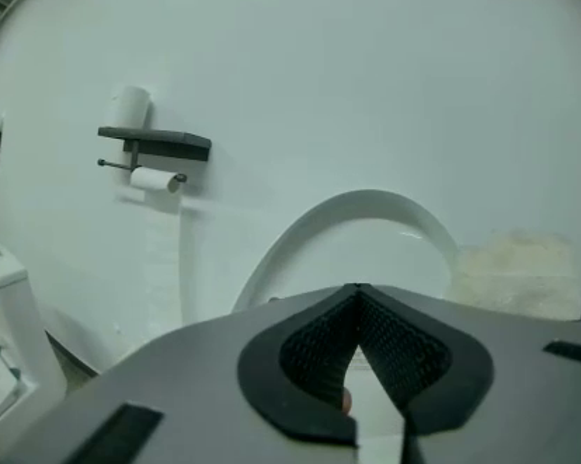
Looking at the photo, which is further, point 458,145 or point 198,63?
point 198,63

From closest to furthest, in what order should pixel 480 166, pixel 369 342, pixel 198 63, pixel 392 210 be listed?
pixel 369 342 < pixel 392 210 < pixel 480 166 < pixel 198 63

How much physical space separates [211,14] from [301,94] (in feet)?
1.182

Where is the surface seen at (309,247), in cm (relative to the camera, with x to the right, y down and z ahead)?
(2.7, 2.3, 31.3)

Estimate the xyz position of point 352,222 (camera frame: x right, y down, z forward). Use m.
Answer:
(0.092, -0.013, 0.308)

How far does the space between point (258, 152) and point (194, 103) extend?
0.208m

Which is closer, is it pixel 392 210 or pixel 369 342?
pixel 369 342

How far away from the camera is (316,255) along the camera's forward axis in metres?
0.312

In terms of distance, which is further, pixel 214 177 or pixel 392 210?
pixel 214 177

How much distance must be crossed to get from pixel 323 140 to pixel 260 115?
15.0 cm

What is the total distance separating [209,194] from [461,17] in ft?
2.603

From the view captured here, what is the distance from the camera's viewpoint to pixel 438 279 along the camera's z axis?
0.289 metres

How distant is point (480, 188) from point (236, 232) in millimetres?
574

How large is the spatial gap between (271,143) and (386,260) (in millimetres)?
323

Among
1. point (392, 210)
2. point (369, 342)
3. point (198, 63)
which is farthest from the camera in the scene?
point (198, 63)

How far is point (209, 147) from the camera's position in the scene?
454 millimetres

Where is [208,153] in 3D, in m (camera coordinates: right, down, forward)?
(-0.190, -0.166, 0.461)

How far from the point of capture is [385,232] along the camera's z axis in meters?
0.303

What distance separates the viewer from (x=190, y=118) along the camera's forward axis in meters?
0.453

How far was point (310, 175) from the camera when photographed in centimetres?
42.7

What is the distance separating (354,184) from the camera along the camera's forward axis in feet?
1.353

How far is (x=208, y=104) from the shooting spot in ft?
1.436

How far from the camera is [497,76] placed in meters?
0.269
